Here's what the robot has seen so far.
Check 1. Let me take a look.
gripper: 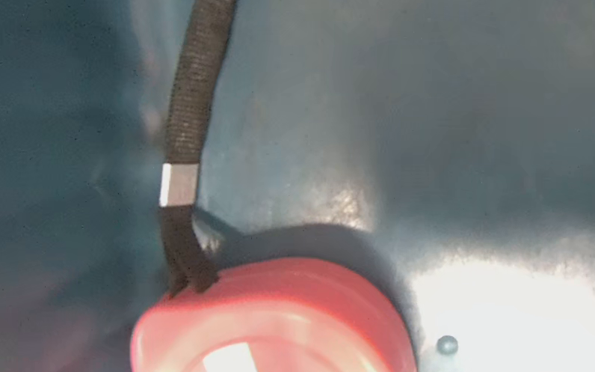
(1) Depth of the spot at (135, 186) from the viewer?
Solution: About 0.148 metres.
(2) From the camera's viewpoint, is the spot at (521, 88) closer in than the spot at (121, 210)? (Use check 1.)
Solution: yes
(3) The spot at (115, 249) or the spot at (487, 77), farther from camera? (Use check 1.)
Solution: My answer is the spot at (115, 249).
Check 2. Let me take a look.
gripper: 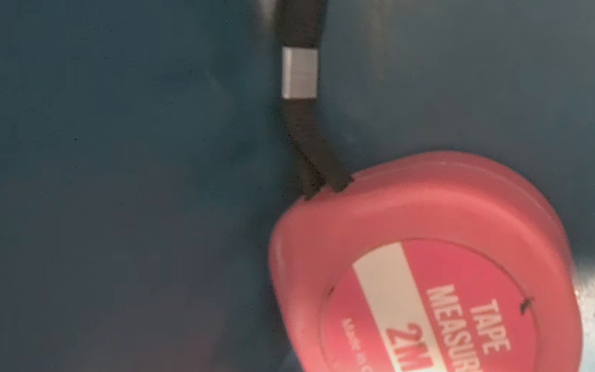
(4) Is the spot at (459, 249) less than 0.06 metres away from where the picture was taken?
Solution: no
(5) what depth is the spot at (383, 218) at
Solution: It's roughly 0.103 metres from the lens.
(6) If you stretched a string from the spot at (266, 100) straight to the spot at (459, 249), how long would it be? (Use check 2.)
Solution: Just about 0.050 metres.
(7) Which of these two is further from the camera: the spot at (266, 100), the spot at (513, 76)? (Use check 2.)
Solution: It's the spot at (266, 100).
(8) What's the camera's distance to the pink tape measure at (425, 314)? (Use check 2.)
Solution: Maybe 0.105 metres.
